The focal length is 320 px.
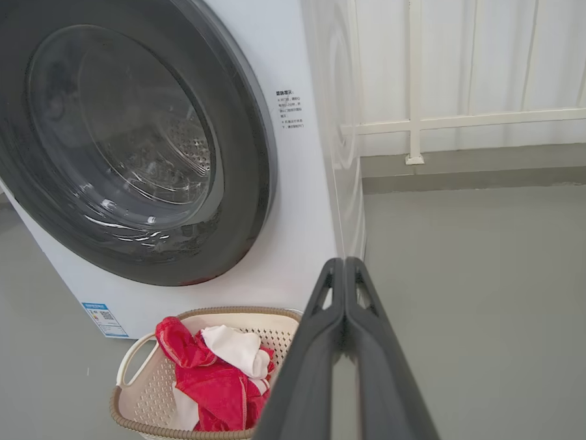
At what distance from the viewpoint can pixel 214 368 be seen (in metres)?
0.581

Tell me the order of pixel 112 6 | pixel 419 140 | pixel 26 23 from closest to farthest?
pixel 112 6
pixel 26 23
pixel 419 140

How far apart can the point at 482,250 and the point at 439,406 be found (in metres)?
0.512

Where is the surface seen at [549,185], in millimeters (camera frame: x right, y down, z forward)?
(974, -138, 1107)

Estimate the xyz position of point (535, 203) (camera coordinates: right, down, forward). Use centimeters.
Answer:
(84.4, -6.2, 101.7)

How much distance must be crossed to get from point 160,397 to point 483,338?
25.30 inches

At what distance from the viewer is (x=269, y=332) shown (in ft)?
2.052

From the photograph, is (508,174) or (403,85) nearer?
(508,174)

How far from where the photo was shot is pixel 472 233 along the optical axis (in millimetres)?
942

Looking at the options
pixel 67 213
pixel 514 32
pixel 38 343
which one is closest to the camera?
pixel 67 213

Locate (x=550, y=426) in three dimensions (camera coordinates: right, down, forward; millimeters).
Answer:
(414, 334, 435)

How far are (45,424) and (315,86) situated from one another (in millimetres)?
841

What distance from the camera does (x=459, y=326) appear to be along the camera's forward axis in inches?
25.54

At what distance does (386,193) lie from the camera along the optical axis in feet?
4.287

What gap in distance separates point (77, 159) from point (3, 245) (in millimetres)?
1387

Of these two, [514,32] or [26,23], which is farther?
[514,32]

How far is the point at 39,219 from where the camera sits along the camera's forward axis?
609 millimetres

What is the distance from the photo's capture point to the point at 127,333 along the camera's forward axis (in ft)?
2.607

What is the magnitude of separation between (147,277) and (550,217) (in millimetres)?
1147

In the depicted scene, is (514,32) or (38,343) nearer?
(38,343)

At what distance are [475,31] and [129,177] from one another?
1242 mm

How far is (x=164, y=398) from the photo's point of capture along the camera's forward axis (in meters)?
0.591

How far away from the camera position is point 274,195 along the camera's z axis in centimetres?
48.2
